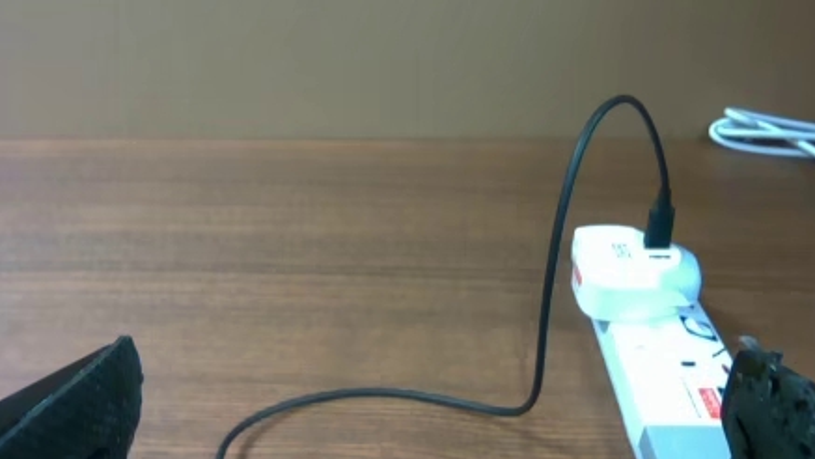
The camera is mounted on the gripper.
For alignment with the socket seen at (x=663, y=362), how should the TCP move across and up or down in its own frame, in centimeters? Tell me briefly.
Move 12.0 centimetres to the right and 16.1 centimetres down.

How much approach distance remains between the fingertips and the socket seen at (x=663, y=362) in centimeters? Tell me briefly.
The socket seen at (x=663, y=362) is 17.4 centimetres ahead.

